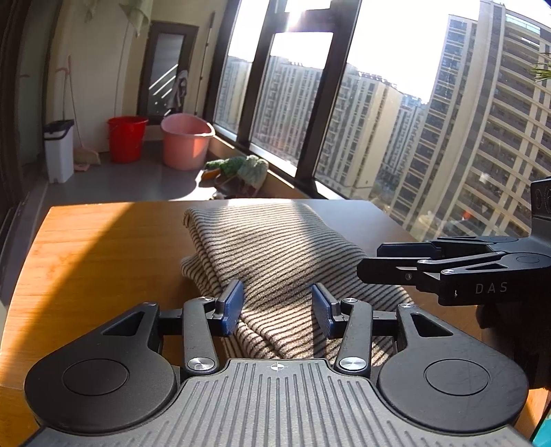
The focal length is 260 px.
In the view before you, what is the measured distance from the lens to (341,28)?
0.981 metres

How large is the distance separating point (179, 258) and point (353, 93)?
1215mm

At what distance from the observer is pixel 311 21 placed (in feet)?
3.656

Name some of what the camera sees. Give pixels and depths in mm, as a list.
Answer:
- orange-brown wooden table (96, 261): 213 mm

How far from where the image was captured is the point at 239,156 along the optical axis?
5.802 feet

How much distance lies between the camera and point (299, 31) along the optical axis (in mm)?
1233

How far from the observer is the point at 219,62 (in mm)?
1931

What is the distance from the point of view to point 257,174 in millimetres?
1508

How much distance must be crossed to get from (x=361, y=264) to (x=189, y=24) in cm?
242.8

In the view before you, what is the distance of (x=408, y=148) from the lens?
3.213 feet

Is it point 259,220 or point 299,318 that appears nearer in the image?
point 299,318

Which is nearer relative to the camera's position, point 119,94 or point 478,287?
point 478,287

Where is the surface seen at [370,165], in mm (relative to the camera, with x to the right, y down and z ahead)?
(454, -286, 1148)

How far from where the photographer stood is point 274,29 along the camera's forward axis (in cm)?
137.5

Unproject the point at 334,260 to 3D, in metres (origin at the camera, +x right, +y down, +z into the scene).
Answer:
(0.038, 0.023, 0.163)

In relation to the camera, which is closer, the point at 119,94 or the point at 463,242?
the point at 463,242

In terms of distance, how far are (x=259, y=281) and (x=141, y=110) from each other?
229.8 centimetres

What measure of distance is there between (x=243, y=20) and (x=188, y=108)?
962 millimetres
